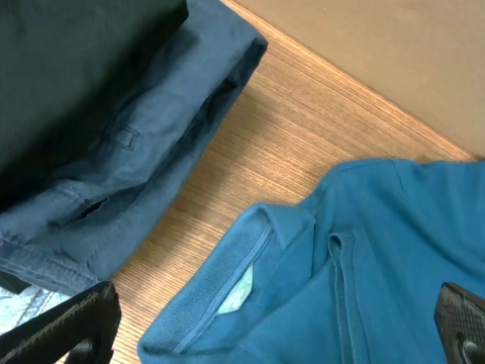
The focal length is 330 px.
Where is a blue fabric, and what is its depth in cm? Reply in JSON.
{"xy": [61, 241], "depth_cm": 20.5}
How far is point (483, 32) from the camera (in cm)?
28.4
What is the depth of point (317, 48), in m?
0.392
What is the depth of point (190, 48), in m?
0.227
